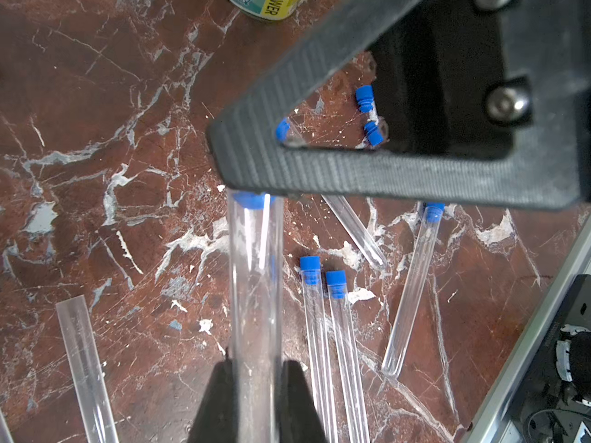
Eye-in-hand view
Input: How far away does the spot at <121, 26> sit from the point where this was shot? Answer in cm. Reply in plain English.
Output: Around 21.5 cm.
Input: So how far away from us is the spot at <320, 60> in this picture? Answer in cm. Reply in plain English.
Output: It's about 6.3 cm away.
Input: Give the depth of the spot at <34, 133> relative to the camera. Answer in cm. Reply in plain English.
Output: Looks like 18.1 cm.
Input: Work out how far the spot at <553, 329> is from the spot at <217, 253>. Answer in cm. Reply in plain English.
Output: 36.9 cm or so.
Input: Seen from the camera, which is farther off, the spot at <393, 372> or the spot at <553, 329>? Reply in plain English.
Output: The spot at <553, 329>, I'd say.
